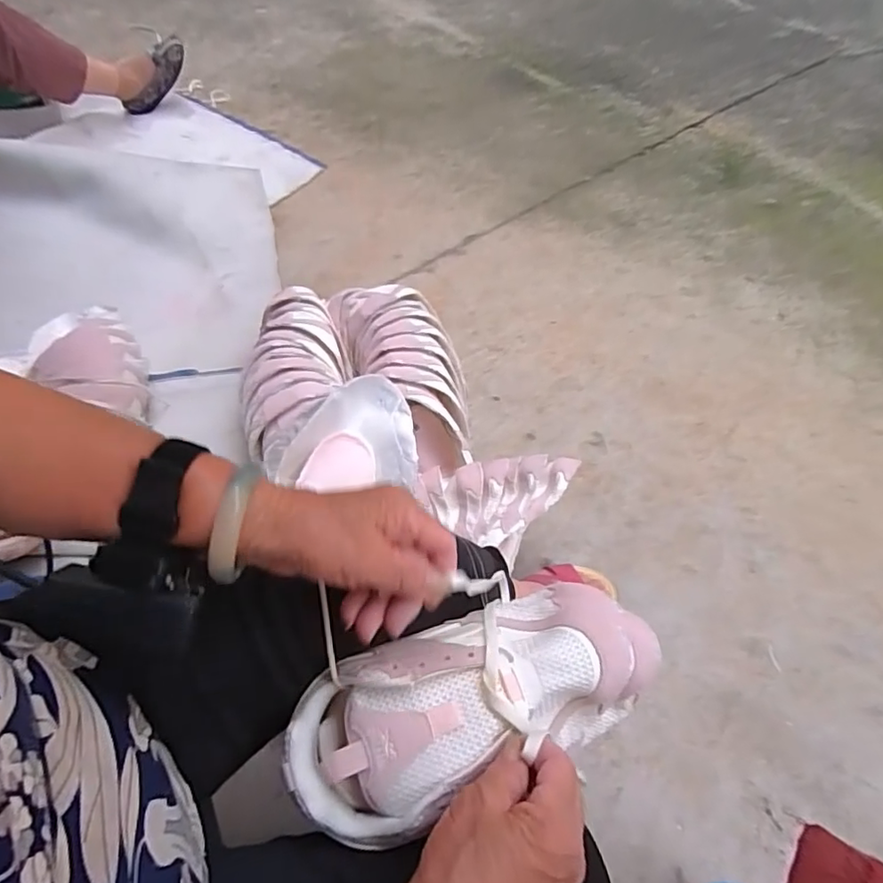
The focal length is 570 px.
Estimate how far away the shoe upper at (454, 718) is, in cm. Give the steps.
Edges: (295, 801), (635, 614)
Physical size ≈ 26.0 cm
Size in the image = √((635 - 295)² + (801 - 614)²) = 388 px
Distance = focal length · physical size / size in the image = 570 · 26.0 / 388 = 38.2 cm
